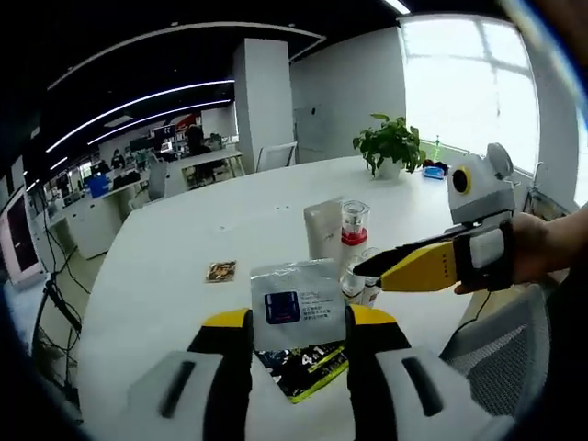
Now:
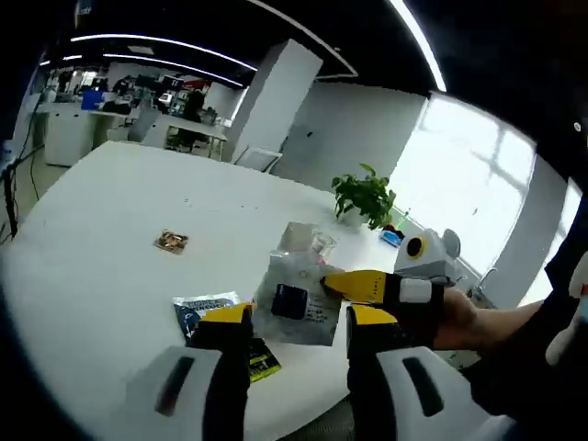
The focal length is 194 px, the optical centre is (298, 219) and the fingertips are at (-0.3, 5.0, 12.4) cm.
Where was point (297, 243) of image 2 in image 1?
[324, 226]
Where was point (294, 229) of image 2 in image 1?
[318, 212]
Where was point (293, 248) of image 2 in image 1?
[322, 233]
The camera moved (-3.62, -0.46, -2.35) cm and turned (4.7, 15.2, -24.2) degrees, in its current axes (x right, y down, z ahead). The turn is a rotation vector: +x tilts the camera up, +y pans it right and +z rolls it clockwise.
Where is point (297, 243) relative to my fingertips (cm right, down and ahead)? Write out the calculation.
In image 1: (324, 226)
Lens distortion: small
Corrected for the turn = (324, 226) rotated by (-4.7, -15.2, 24.2) degrees = (265, 241)
Parallax in x = 265 − 297 = -32 px
Pixels from centre = 265 − 298 = -33 px
Depth = (focal length × move right − pixels from centre × move ahead) ÷ parallax = (194 × (-3.62) − (-33) × (-2.35)) ÷ (-32) = (-702.28 − 77.55) ÷ (-32) = -779.83 ÷ (-32) = 24.4 cm
Right of the camera = (x − centre x) × depth ÷ focal length = (297 − 298) × 24.4 ÷ 194 = -0.1 cm
Down from the camera = (y − centre y) × depth ÷ focal length = (243 − 219) × 24.4 ÷ 194 = 3.0 cm
Offset = (right, down, depth) − fingertips = (-0.1, 3.0, 24.4) − (-0.3, 5.0, 12.4) = (0.2, -2.0, 12.0) cm
Would closing now pinch that exact spot? no
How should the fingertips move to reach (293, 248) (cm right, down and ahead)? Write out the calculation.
In image 1: (322, 233)
Lens distortion: small
Corrected for the turn = (322, 233) rotated by (-4.7, -15.2, 24.2) degrees = (260, 247)
Parallax in x = 260 − 293 = -33 px
Pixels from centre = 260 − 298 = -38 px
Depth = (focal length × move right − pixels from centre × move ahead) ÷ parallax = (194 × (-3.62) − (-38) × (-2.35)) ÷ (-33) = (-702.28 − 89.3) ÷ (-33) = -791.58 ÷ (-33) = 24.0 cm
Right of the camera = (x − centre x) × depth ÷ focal length = (293 − 298) × 24.0 ÷ 194 = -0.6 cm
Down from the camera = (y − centre y) × depth ÷ focal length = (248 − 219) × 24.0 ÷ 194 = 3.6 cm
Offset = (right, down, depth) − fingertips = (-0.6, 3.6, 24.0) − (-0.3, 5.0, 12.4) = (-0.3, -1.4, 11.6) cm
Would closing now pinch that exact spot? no
